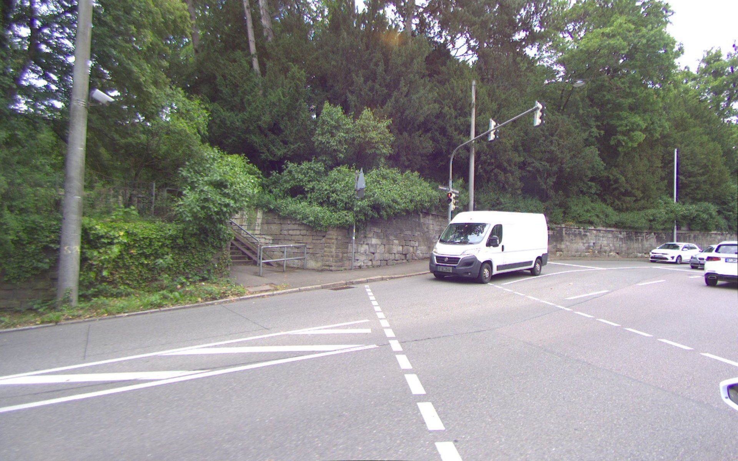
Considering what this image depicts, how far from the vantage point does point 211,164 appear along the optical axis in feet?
34.0

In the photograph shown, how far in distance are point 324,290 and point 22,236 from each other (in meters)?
6.78

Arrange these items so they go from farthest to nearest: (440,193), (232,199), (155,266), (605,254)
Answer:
(605,254)
(440,193)
(232,199)
(155,266)

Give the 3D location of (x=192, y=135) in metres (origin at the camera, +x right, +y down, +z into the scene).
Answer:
(-5.23, -2.75, 11.07)

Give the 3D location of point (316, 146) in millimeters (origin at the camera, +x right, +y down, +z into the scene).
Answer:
(-2370, -3544, 16087)

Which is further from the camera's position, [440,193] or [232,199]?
[440,193]

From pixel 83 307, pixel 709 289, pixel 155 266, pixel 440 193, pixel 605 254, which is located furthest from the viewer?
pixel 605 254

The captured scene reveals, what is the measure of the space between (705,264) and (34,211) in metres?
20.3

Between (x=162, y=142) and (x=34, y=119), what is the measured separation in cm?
350

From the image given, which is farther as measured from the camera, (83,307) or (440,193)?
(440,193)

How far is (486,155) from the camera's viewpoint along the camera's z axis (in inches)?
915

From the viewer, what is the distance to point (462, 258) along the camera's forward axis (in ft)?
42.7

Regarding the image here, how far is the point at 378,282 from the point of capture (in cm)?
1206

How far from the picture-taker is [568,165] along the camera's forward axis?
26131 mm

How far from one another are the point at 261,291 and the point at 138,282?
3.00 meters

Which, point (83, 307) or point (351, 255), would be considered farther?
point (351, 255)

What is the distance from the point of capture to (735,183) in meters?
36.0

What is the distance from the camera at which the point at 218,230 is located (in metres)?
10.8

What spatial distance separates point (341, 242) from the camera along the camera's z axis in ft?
46.2

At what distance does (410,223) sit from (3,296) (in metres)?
13.7

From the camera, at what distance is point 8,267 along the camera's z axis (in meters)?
8.06

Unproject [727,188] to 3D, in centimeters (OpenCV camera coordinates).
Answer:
(3360, -411, 3573)

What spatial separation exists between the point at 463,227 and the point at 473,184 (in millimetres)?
10468
